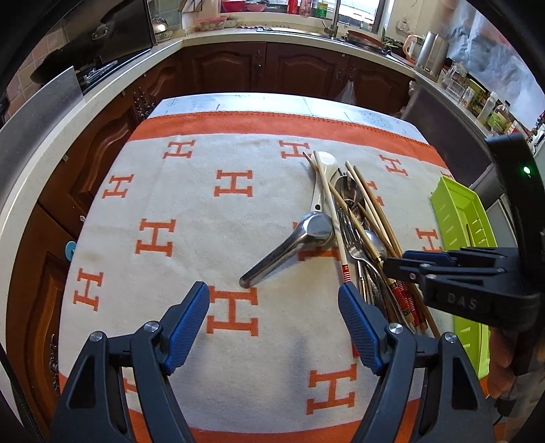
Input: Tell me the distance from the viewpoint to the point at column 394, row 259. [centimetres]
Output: Somewhere near 16.0 cm.
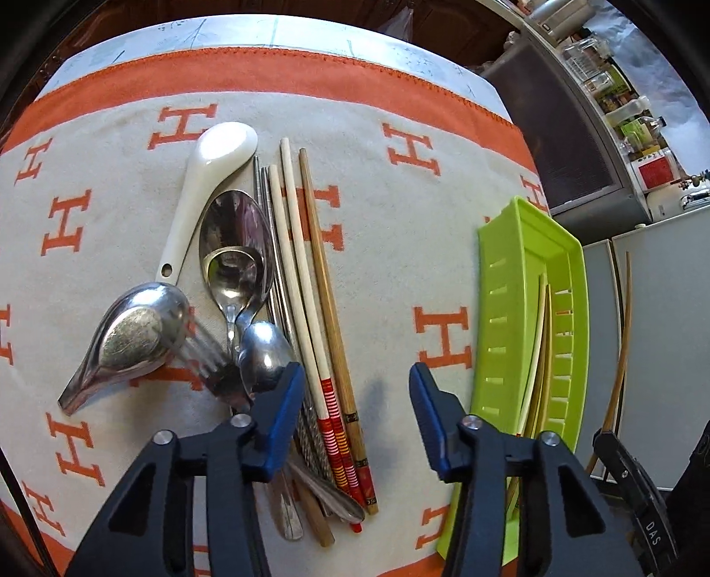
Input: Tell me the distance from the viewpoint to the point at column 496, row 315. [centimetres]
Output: Somewhere near 16.9 cm.
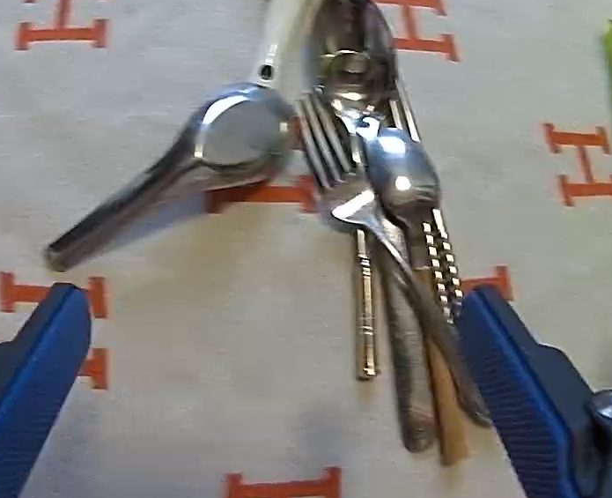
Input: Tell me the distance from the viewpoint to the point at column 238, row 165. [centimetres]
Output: Somewhere near 20.5 cm.
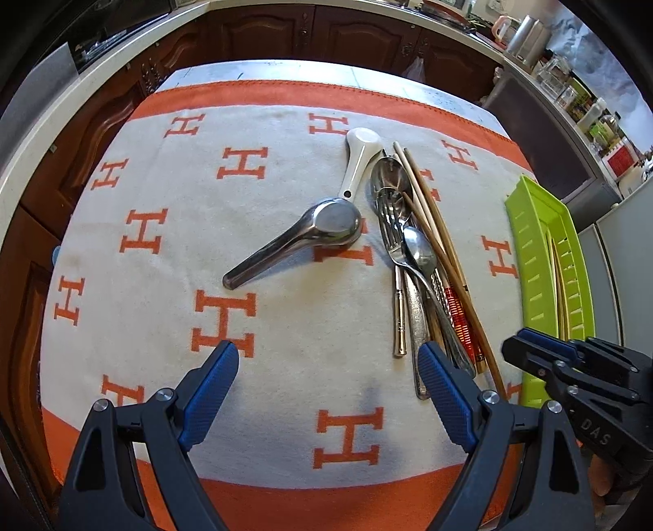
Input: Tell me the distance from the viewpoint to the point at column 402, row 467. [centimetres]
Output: Somewhere near 14.1 cm.
